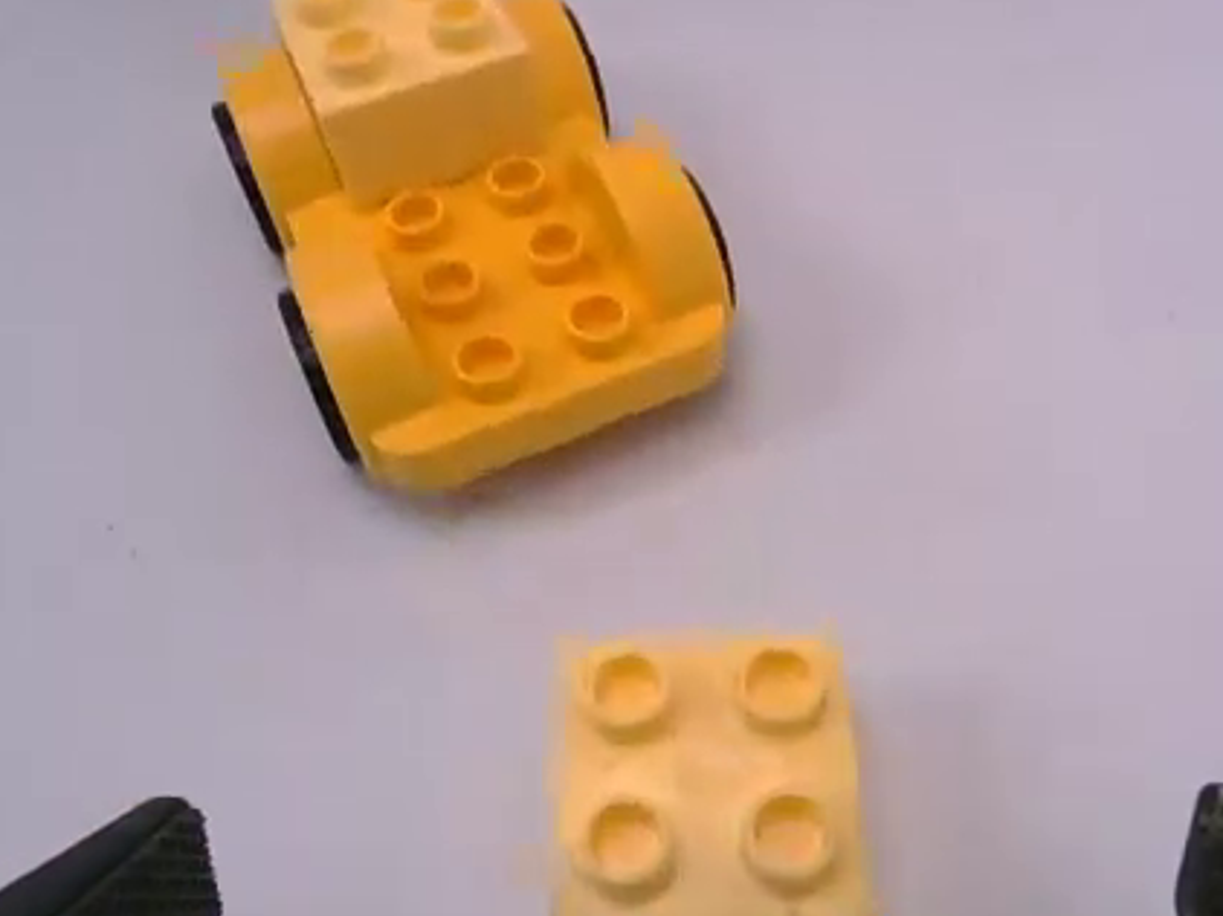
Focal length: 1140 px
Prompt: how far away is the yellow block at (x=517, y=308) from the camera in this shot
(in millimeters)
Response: 160 millimeters.

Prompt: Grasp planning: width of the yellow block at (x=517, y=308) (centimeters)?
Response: 5.6 centimeters.

